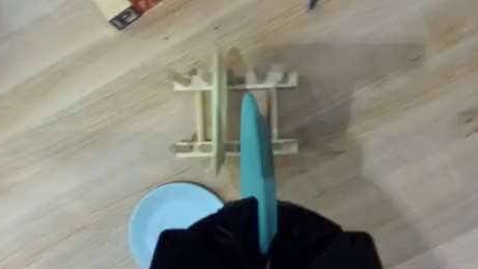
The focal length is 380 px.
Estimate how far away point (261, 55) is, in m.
0.395
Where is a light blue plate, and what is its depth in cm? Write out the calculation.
Pixel: (179, 203)
Edge pixels: (130, 247), (201, 186)
Size in the image = √((201 − 130)² + (247 − 186)²) = 94 px
Physical size ≈ 10.4 cm
Depth = focal length × physical size ÷ size in the image = 380 × 10.4 ÷ 94 = 42.0 cm
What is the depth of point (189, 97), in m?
0.403
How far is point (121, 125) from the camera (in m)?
0.409
